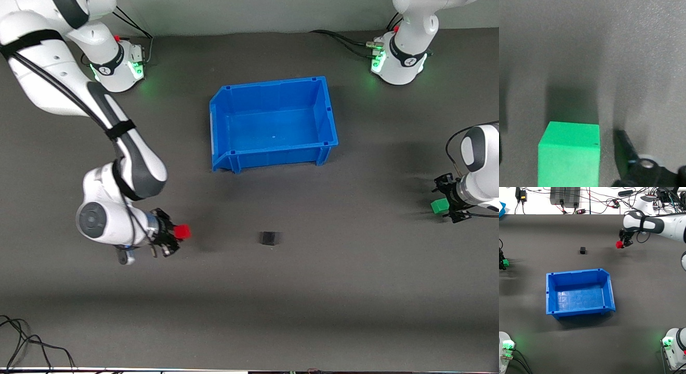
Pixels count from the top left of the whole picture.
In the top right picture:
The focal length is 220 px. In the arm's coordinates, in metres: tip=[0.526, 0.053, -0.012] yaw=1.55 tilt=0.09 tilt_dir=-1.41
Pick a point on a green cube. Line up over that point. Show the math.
Green cube: at (569, 162)
Spot straight below the gripper: (558, 148)
Error right in the image ≈ 0.014 m
Error up in the image ≈ 0.014 m, ignoring height (the point only appears below the landing spot because of the viewpoint)
Image right, in the arm's axes = (cos(yaw), sin(yaw)) = (cos(1.55), sin(1.55)) = (0.021, 1.000)
Image up, in the arm's axes = (-sin(yaw), cos(yaw)) = (-1.000, 0.021)
Move = error right · image right + error up · image up = 0.014 · (0.021, 1.000) + 0.014 · (-1.000, 0.021) = (-0.014, 0.014) m
Goal = tip + move = (0.526, 0.053) + (-0.014, 0.014) = (0.512, 0.067) m
Distance to move = √((-0.014)² + 0.014²) = 0.01980 m
Lined up before the move (within 0.02 m)? 0.01980 < 0.02, so yes
